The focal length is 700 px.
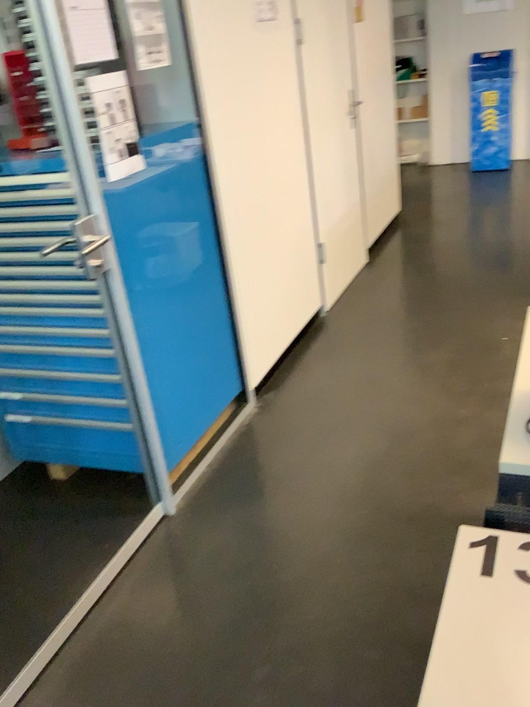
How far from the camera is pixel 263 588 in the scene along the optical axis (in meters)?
2.13

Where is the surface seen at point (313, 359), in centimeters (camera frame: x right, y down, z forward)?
(25, 3, 358)

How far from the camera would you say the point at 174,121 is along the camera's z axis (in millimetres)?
2687

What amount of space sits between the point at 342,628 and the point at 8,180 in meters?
1.76

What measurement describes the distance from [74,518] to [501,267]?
3160 millimetres

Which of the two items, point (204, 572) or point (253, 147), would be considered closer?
point (204, 572)

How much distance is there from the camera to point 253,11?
3032 millimetres

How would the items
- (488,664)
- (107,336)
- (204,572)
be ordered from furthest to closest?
(107,336) > (204,572) > (488,664)

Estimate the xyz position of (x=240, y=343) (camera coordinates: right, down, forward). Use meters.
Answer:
(-0.11, -0.04, 3.09)

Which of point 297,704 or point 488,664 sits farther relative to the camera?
point 297,704

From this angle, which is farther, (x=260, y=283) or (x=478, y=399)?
(x=260, y=283)

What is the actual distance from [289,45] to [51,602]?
8.88 ft

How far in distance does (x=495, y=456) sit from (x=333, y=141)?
222 cm

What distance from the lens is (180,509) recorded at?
8.36 feet

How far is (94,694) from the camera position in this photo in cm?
185

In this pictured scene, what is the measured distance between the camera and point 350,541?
2.27m

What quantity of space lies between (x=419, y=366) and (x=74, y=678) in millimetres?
2080

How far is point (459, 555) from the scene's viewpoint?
1098 mm

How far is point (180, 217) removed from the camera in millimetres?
2588

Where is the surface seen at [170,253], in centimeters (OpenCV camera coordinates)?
(-34, -36, 254)

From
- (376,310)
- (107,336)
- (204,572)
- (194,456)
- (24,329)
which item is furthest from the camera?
(376,310)

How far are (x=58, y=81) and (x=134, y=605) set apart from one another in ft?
5.04

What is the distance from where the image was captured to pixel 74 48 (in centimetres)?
197
